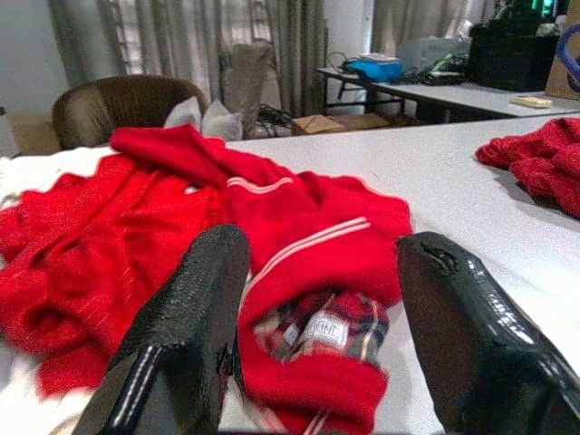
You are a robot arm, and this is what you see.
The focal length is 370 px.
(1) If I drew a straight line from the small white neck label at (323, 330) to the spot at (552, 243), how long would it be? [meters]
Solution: 0.299 m.
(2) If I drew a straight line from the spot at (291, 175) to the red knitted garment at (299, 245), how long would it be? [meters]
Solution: 0.196 m.
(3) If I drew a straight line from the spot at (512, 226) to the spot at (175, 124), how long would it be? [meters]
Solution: 1.175 m.
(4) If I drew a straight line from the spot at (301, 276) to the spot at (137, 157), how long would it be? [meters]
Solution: 0.382 m.
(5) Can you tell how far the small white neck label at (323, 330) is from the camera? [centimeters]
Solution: 22.0 cm.
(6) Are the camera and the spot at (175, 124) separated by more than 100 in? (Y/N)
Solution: N.
